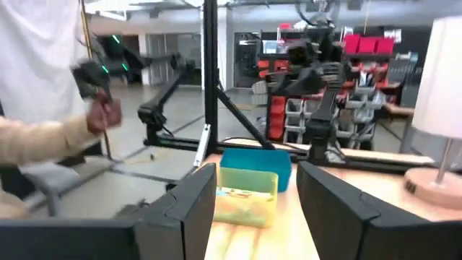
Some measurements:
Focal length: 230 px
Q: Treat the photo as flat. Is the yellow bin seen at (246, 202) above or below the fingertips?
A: below
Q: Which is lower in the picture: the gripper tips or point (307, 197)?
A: point (307, 197)
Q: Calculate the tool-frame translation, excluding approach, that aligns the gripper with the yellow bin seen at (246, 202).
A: 1.7 cm right, 23.5 cm down
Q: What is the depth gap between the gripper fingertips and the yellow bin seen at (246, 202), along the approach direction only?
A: 28.0 cm
